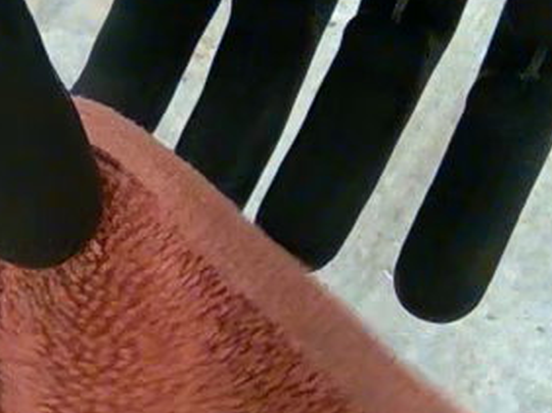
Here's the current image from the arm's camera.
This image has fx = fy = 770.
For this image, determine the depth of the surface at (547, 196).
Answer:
64 cm
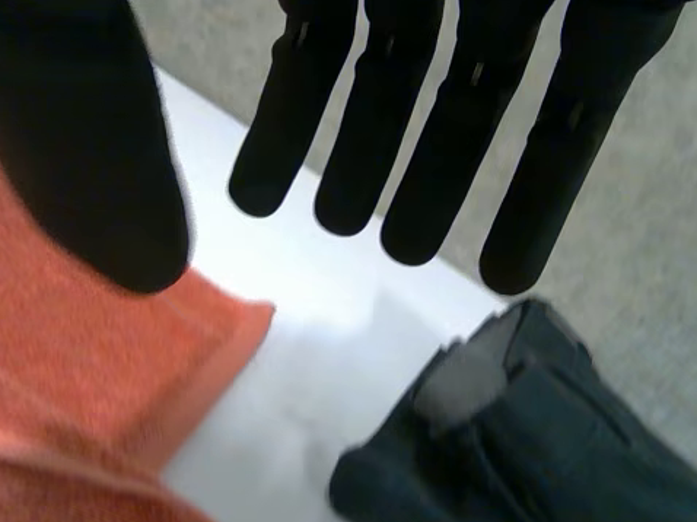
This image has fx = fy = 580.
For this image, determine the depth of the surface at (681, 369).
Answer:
58 cm
